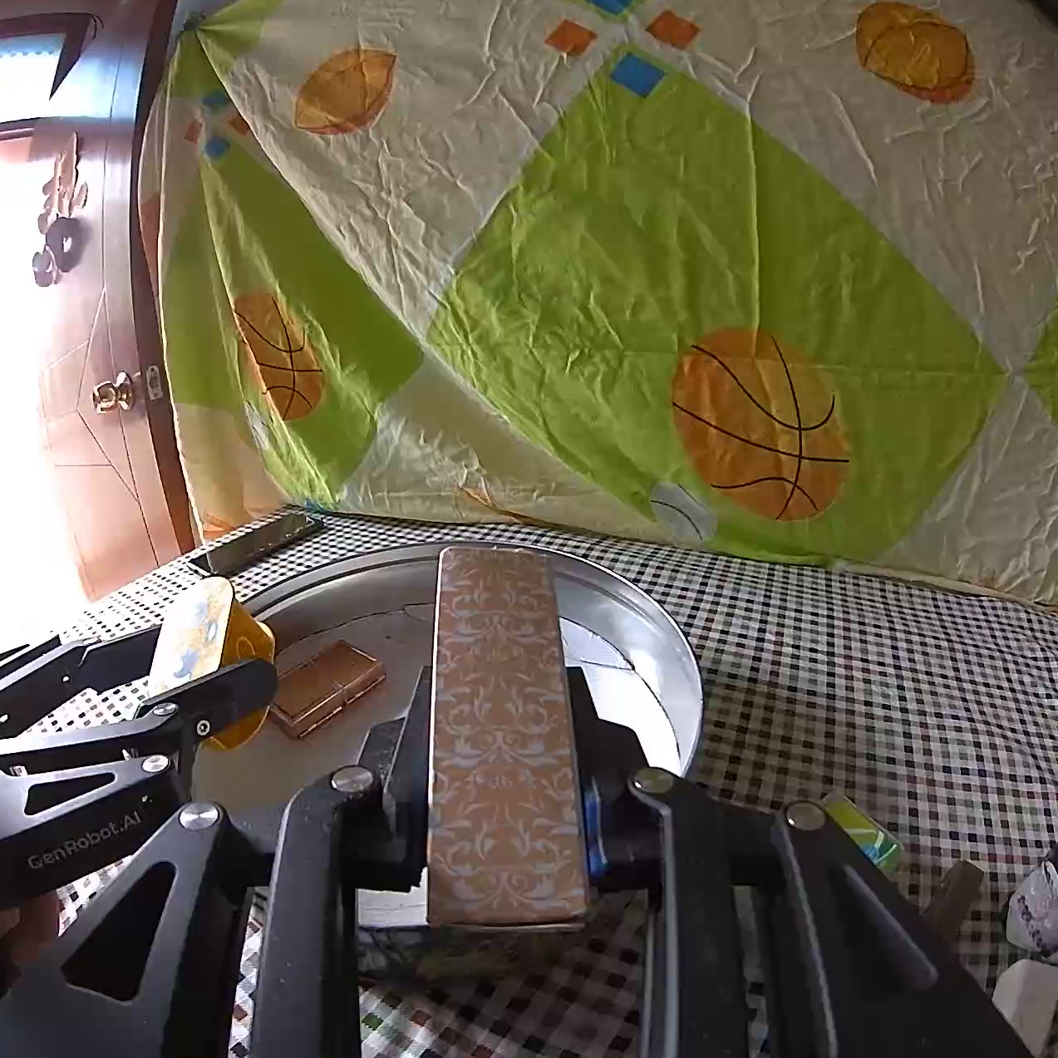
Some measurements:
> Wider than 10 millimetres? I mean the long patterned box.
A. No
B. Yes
B
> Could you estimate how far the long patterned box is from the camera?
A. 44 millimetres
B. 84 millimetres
B
